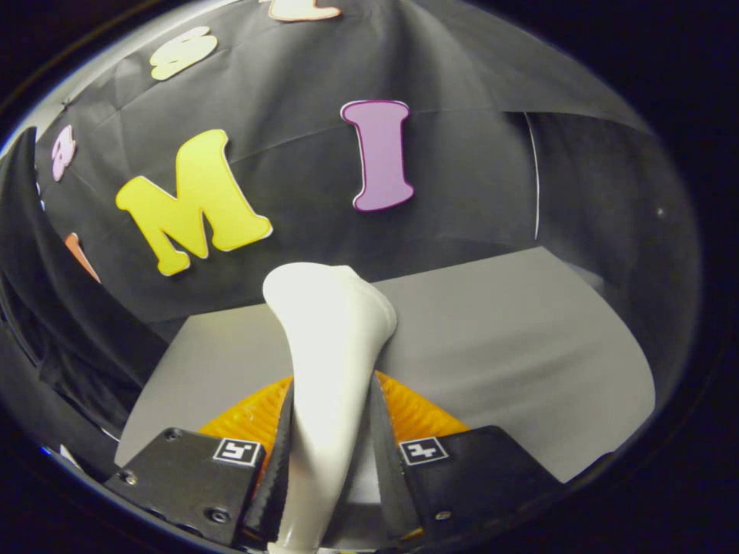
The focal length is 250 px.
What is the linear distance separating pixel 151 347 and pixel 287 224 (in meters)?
0.419

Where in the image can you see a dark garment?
(53, 308)

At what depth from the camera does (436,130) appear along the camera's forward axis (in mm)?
452

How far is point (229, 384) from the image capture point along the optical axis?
0.187m

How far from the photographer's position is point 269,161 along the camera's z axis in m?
0.440

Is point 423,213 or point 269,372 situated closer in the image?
point 269,372

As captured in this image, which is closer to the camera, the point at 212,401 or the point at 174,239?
the point at 212,401

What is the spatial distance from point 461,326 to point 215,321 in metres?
0.297

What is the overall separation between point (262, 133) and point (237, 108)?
0.329 ft

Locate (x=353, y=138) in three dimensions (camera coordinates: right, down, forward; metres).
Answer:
(-0.023, -0.342, 0.453)

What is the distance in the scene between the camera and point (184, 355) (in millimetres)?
229

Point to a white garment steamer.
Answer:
(331, 346)

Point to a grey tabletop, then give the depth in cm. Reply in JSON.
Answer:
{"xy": [514, 346], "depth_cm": 15.3}

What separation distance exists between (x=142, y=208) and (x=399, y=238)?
2.233 feet

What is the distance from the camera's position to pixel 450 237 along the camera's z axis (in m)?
0.656

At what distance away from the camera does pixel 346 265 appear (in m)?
0.650

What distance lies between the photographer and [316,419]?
102 millimetres

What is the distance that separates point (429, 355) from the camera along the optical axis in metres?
0.171

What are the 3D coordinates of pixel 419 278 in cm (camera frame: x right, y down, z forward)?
(5.5, 0.2, 26.4)

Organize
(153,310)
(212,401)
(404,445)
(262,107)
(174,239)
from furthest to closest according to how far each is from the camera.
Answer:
(153,310), (174,239), (262,107), (212,401), (404,445)
